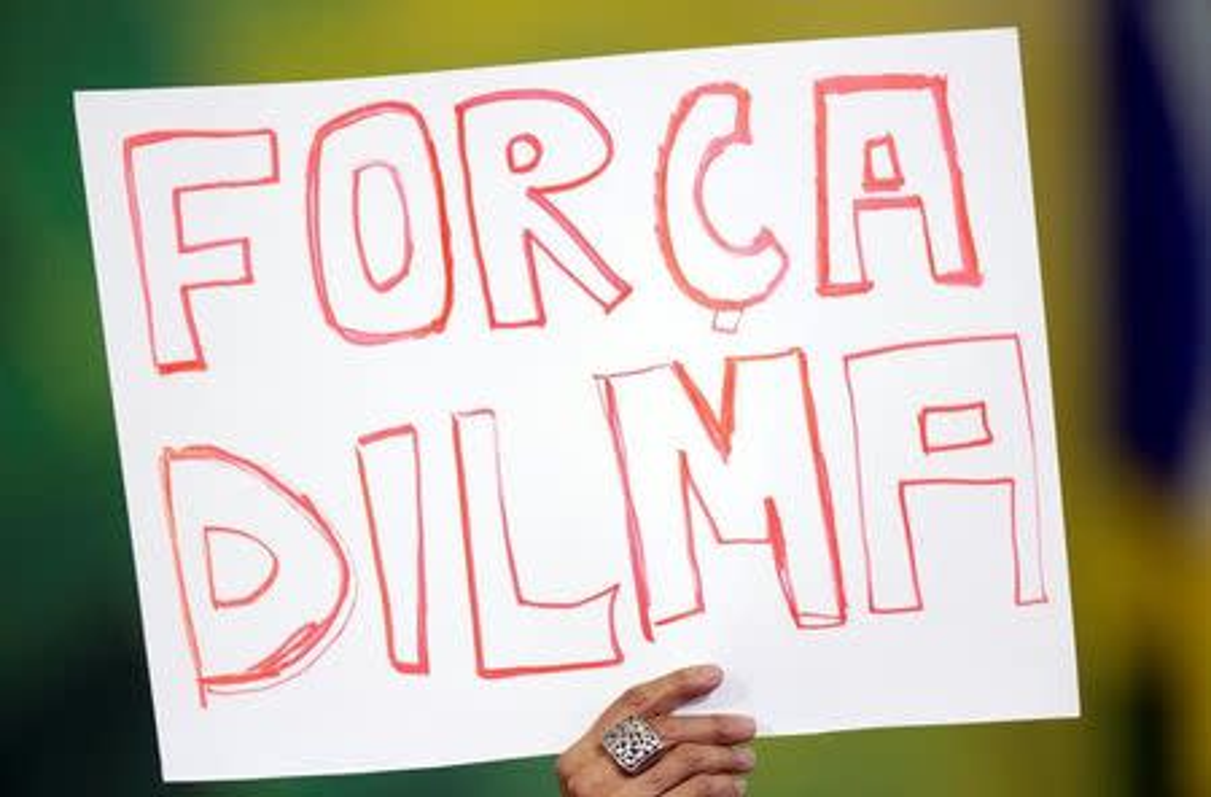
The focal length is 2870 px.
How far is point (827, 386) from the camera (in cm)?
141.5
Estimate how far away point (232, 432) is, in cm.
142.2
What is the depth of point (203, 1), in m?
1.439
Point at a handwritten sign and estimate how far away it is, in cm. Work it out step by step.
Position in the image: (585, 397)
Edge pixels: (117, 413), (1045, 380)
Size in the image = √((1045 - 117)² + (413 - 380)²) = 929 px
Physical size ≈ 46.0 cm
Depth = focal length × physical size / size in the image = 2870 × 46.0 / 929 = 142.1 cm
